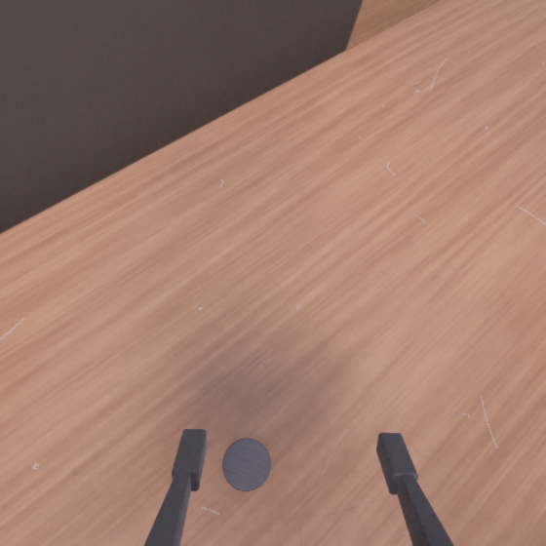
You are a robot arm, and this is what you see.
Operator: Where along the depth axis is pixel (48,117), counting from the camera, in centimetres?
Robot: 58.1
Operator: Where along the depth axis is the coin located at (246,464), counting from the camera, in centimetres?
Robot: 17.8
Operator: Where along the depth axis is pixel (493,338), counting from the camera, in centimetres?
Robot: 21.9
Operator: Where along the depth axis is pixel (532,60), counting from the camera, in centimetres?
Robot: 31.3
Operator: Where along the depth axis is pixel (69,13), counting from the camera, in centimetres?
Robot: 49.0
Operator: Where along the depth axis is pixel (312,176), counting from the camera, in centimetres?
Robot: 24.3
